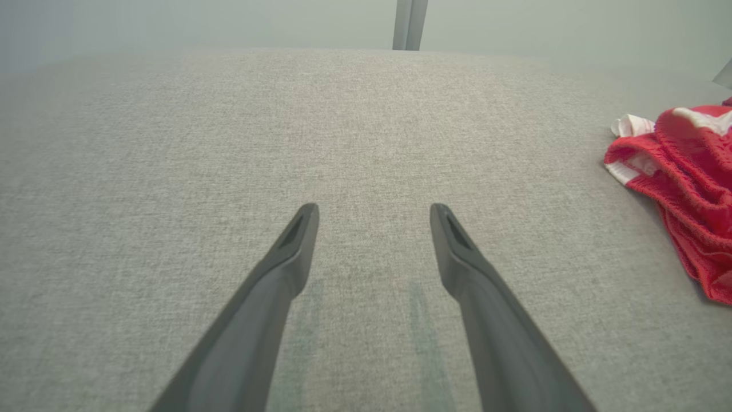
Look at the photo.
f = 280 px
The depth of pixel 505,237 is 6.1 inches.
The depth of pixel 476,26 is 25.5 inches.
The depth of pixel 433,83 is 10.9 inches.
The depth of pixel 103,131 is 7.8 inches.
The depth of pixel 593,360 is 4.7 inches.
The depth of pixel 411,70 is 11.9 inches.
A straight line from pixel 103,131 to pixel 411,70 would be 11.0 inches long.
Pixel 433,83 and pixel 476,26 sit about 20.0 inches from each other.
